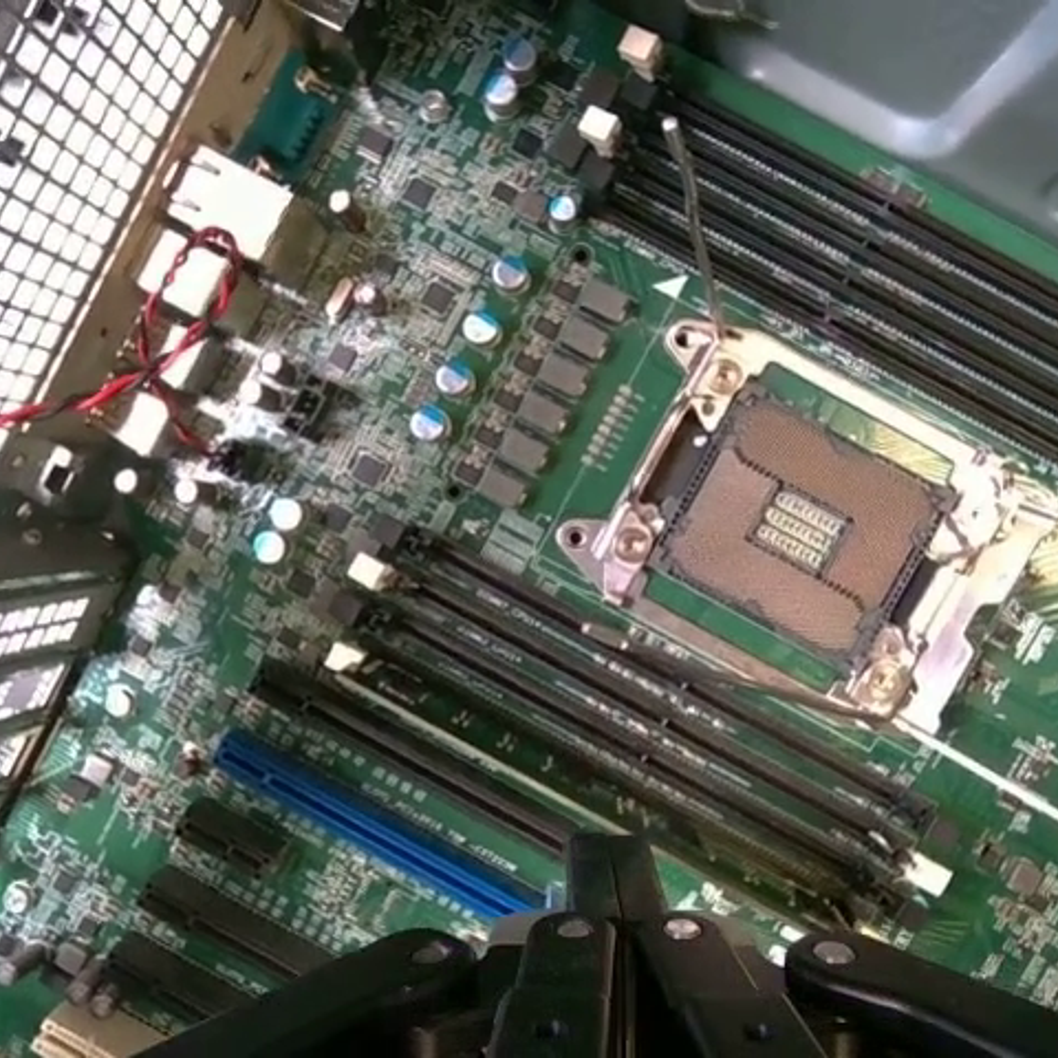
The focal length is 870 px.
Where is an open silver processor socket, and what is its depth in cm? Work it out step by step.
Position in the image: (799, 530)
Opposite edges: (649, 446), (973, 624)
Size in the image = √((973 - 649)² + (624 - 446)²) = 370 px
Actual size ≈ 8.8 cm
Depth = focal length · actual size / size in the image = 870 · 8.8 / 370 = 20.7 cm
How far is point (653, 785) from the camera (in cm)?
21.9
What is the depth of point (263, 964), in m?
0.22
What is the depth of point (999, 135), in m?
0.19
